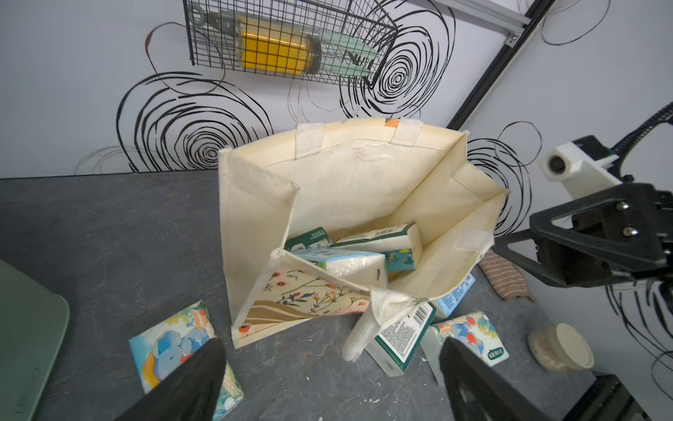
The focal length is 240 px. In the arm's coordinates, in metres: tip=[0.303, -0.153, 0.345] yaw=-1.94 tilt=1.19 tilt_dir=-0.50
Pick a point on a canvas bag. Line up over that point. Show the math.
Canvas bag: pixel (349, 177)
Going straight down, the gripper lands at: (262, 404)
Gap right in the picture ~ 0.065 m
Gap up in the picture ~ 0.254 m
Picture right, in the arm's axes = (cos(yaw), sin(yaw)) = (cos(-1.94), sin(-1.94)) = (-0.361, -0.933)
Picture up, in the arm's axes = (-sin(yaw), cos(yaw)) = (0.933, -0.361)
Move = gap right * picture right + gap up * picture up = 0.065 * (-0.361, -0.933) + 0.254 * (0.933, -0.361) = (0.214, -0.152) m
New position = tip + move = (0.303, -0.153) + (0.214, -0.152) = (0.517, -0.305) m
Distance to move = sqrt(0.214**2 + (-0.152)**2) = 0.262 m
Lined up before moving (within 0.02 m)? 0.262 >= 0.02, so no
